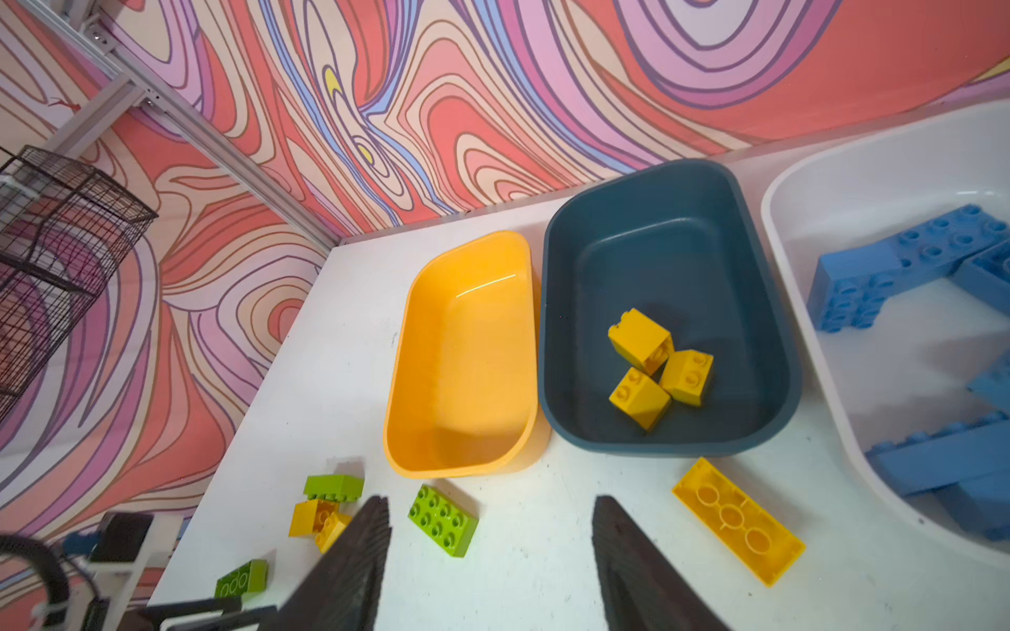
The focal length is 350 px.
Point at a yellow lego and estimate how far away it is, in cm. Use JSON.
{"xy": [759, 540], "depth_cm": 21.2}
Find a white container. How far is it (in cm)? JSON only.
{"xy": [896, 371], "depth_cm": 23.0}
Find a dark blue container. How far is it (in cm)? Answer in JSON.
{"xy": [650, 244], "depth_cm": 36.9}
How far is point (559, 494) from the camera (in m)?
0.302
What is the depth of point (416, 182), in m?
0.599
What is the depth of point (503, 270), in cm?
44.3
